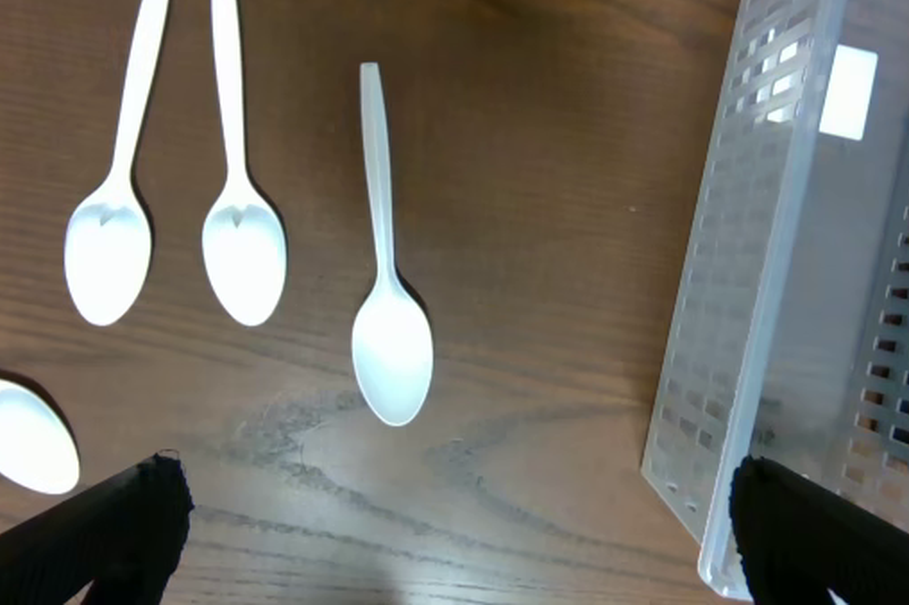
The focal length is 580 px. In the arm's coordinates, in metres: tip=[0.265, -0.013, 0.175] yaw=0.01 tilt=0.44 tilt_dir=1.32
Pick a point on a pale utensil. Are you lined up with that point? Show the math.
Pale utensil: pixel (390, 344)
Going straight down, the gripper lands at: (407, 341)
Offset right in the picture ≈ -0.008 m
Offset up in the picture ≈ -0.001 m
Picture right, in the arm's axes = (cos(yaw), sin(yaw)) = (cos(0.01), sin(0.01)) = (1.000, 0.010)
Picture up, in the arm's axes = (-sin(yaw), cos(yaw)) = (-0.010, 1.000)
Move = offset right × picture right + offset up × picture up = -0.008 × (1.000, 0.010) + (-0.001) × (-0.010, 1.000) = (-0.008, -0.001) m
Goal = tip + move = (0.265, -0.013) + (-0.008, -0.001) = (0.257, -0.014) m
Length of the move = √((-0.008)² + (-0.001)²) = 0.008 m
Lined up (within 0.02 m)? 0.008 < 0.02, so yes
